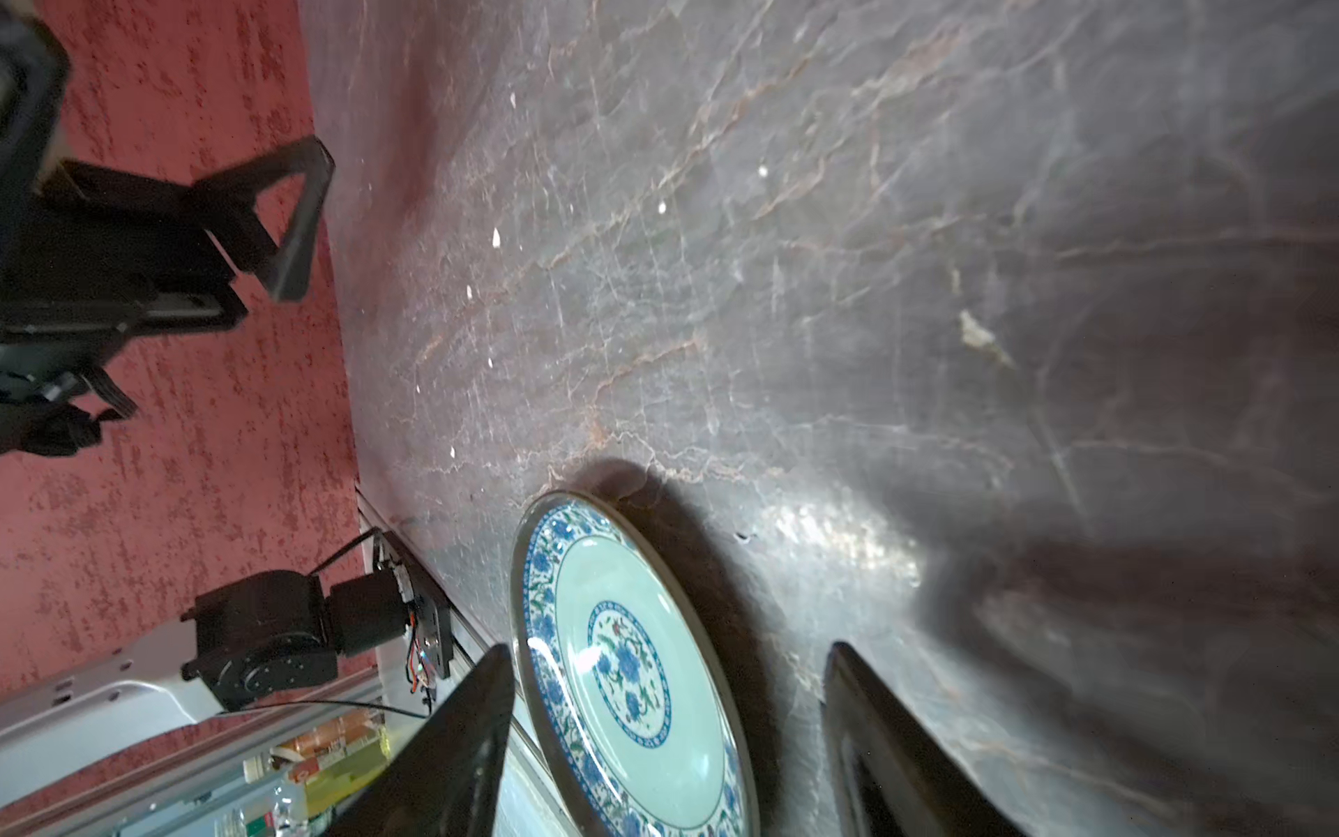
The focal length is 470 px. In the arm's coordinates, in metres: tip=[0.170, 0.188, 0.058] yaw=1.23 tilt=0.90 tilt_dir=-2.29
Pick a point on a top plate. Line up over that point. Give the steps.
Top plate: pixel (616, 658)
Going straight down, the gripper lands at: (803, 590)
Gap right in the picture ~ -0.082 m
Gap up in the picture ~ -0.062 m
Picture right, in the arm's axes = (cos(yaw), sin(yaw)) = (cos(1.23), sin(1.23)) = (0.334, 0.942)
Picture up, in the arm's axes = (-sin(yaw), cos(yaw)) = (-0.942, 0.334)
Move = gap right * picture right + gap up * picture up = -0.082 * (0.334, 0.942) + (-0.062) * (-0.942, 0.334) = (0.031, -0.098) m
New position = tip + move = (0.170, 0.188) + (0.031, -0.098) = (0.201, 0.090) m
Distance to move = sqrt(0.031**2 + (-0.098)**2) = 0.103 m
Lined up to begin with (within 0.02 m)? 0.103 >= 0.02, so no
